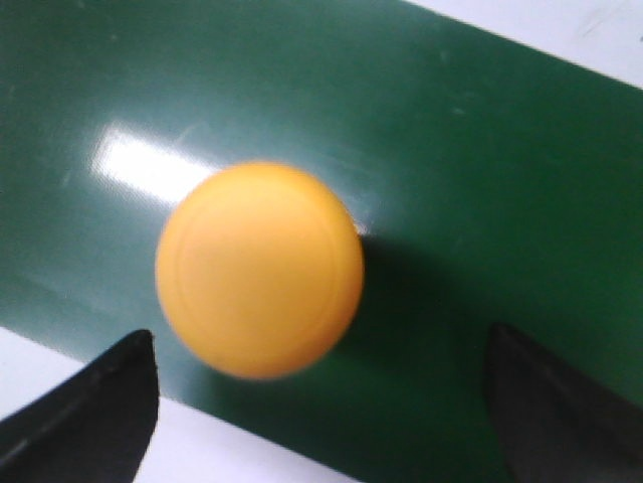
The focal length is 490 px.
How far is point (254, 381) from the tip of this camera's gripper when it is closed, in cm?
5.5

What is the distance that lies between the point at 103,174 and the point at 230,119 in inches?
1.83

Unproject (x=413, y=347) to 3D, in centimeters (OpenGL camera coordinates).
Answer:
(3.1, -3.8, -16.2)

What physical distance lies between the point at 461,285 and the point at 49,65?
0.515 ft

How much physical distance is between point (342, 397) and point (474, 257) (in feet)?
0.207

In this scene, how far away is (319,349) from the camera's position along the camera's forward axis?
9.4cm

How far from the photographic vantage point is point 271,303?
9.2 cm

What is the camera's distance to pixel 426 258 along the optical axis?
0.163m

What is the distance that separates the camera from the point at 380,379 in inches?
6.35

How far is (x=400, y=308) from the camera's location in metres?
0.162

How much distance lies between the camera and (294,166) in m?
0.166

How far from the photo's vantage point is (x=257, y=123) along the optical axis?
0.547ft

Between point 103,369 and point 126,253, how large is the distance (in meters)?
0.080

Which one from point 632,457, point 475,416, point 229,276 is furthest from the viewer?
point 475,416

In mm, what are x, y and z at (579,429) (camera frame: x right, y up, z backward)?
(41, -31, -79)

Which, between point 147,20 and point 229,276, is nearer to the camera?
point 229,276

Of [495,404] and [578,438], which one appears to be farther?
[495,404]

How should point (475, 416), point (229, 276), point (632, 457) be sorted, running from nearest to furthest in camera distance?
point (632, 457), point (229, 276), point (475, 416)

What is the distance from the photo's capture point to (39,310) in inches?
6.53

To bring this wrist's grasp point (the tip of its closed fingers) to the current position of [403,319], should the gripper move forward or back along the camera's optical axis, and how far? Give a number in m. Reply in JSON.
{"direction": "forward", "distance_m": 0.046}

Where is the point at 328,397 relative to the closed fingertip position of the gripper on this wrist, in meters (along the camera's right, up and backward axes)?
(0.000, -0.023, -0.045)

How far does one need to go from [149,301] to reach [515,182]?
12.7cm

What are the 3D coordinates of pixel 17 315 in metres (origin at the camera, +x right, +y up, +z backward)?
(-0.100, -0.028, -0.166)

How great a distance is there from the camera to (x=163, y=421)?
23.3cm

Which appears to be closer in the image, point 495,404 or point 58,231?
point 495,404

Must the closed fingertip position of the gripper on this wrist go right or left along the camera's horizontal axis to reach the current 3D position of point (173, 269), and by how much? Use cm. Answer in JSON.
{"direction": "left", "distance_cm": 3.1}

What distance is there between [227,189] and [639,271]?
139 millimetres
